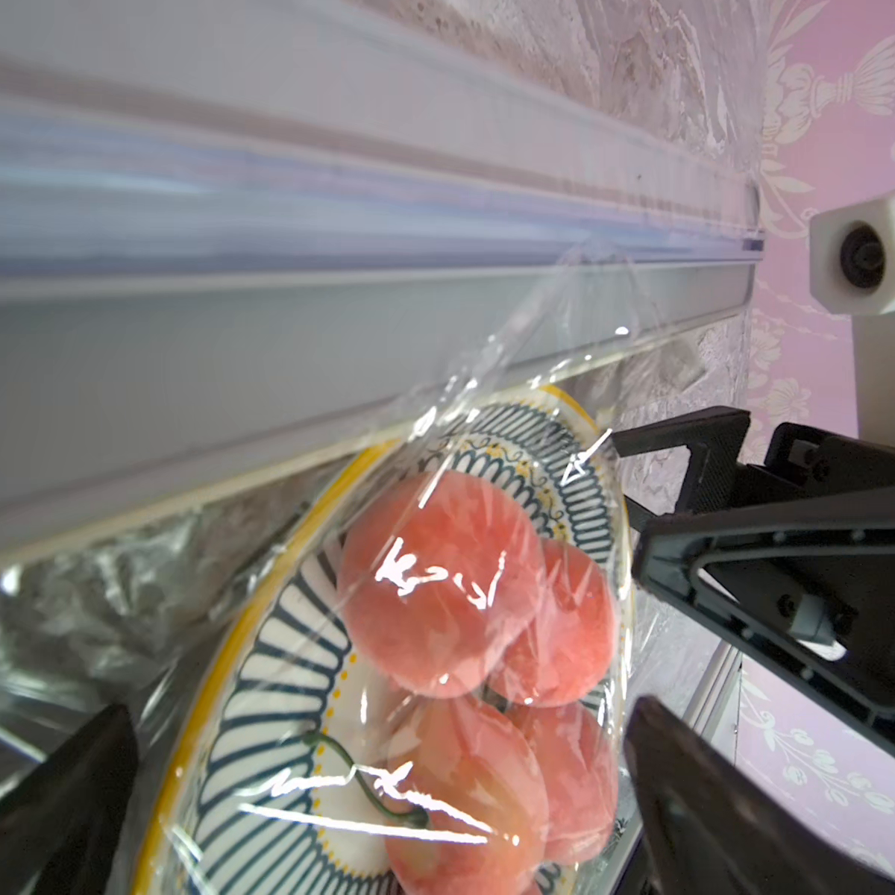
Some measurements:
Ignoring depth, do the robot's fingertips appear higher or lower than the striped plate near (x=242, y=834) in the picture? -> Higher
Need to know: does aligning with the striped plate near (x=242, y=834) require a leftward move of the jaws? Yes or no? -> Yes
